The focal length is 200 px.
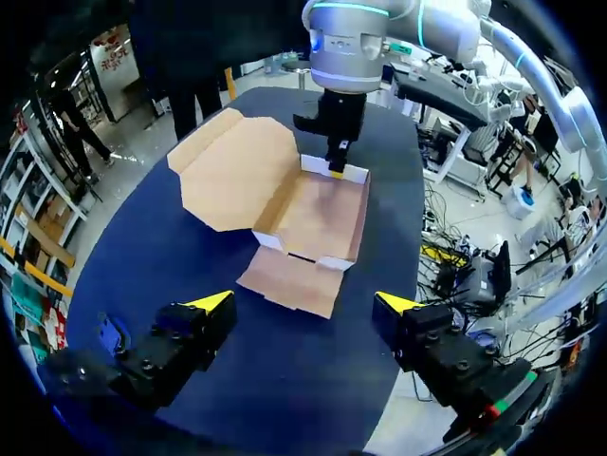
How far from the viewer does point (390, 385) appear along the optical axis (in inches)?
7.74

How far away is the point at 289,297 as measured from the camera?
10.42 inches

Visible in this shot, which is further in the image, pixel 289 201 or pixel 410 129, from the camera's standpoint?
pixel 410 129

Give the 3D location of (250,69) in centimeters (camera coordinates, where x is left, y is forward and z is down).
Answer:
(110.4, 309.9, -311.9)

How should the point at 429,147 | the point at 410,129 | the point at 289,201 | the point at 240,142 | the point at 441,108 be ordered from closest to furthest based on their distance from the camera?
the point at 240,142 < the point at 289,201 < the point at 410,129 < the point at 441,108 < the point at 429,147

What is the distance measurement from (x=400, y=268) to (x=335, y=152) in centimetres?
21.5

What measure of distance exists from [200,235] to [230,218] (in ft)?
0.34

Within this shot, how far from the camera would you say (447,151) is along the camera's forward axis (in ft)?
4.61

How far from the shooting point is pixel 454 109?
0.86 metres

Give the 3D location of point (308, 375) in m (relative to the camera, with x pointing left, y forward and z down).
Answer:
(-0.005, 0.211, 0.204)

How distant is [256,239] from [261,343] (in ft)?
0.53

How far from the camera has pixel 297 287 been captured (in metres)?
0.28

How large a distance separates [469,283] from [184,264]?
120.3 centimetres

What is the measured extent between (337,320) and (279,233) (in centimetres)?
16.5

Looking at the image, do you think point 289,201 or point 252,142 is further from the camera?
point 289,201

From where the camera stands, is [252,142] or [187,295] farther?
[252,142]

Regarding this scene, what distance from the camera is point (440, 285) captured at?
897 millimetres

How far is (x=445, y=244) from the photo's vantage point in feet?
3.75

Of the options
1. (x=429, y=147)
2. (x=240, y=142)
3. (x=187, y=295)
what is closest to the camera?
(x=187, y=295)

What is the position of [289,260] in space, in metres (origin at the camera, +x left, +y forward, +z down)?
(0.023, 0.301, 0.057)

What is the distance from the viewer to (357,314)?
0.26 meters

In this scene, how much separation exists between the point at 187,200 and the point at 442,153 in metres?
2.10

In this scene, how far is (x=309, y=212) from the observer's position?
1.151 feet
